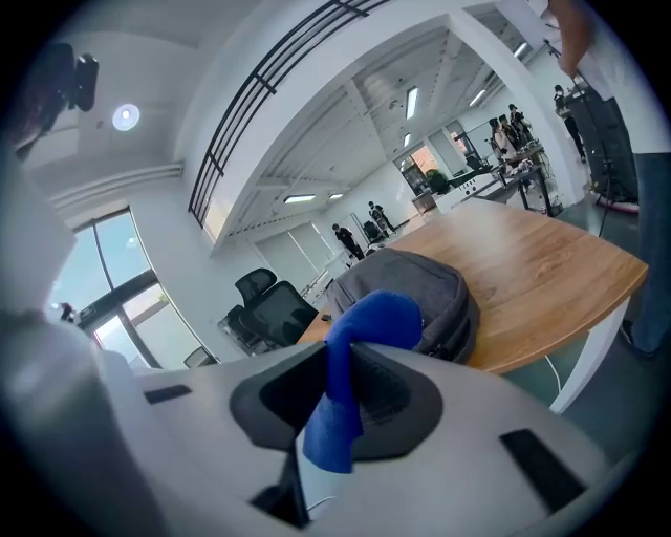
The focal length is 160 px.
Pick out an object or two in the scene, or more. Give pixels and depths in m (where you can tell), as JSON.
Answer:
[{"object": "backpack", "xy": [404, 290]}, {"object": "blue cloth", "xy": [340, 373], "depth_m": 0.093}]

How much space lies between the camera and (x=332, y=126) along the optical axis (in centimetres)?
218.1

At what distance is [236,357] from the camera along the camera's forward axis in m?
2.53

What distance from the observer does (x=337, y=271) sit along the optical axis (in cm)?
504.3

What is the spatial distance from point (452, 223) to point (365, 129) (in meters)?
3.31

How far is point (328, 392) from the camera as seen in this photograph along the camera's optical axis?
8.9 centimetres

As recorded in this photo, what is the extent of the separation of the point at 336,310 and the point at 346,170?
16.101 ft

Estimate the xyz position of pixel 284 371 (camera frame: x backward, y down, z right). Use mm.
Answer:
(-63, 50, -24)

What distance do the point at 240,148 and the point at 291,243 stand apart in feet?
12.07

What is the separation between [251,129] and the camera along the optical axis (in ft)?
5.10

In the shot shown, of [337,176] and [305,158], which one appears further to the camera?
[337,176]

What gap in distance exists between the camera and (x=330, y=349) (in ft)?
0.32

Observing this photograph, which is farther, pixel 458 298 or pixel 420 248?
pixel 420 248

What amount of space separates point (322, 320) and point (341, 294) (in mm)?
328

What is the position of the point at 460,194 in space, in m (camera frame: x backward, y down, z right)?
(-2.954, -1.610, 2.895)

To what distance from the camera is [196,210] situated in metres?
2.87

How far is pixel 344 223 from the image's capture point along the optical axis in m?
5.48

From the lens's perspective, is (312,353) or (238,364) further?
(312,353)
